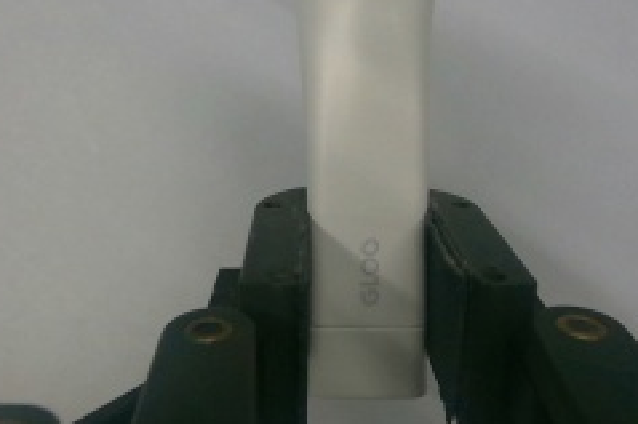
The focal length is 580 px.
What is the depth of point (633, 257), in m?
0.14
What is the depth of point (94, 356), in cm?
13.9
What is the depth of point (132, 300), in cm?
14.3
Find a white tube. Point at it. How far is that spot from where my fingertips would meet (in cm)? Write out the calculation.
Where the fingertips would meet: at (357, 238), depth: about 11.2 cm
White tube: at (364, 137), depth: about 9.2 cm
Forward = object depth - fingertip depth = 9.2 - 11.2 = -2.0 cm
Right of the fingertips: about 0.0 cm
Down from the fingertips: about -1.7 cm
Total distance = sqrt(forward^2 + right^2 + down^2) = sqrt((-2.0)^2 + 0.0^2 + (-1.7)^2) = 2.6 cm
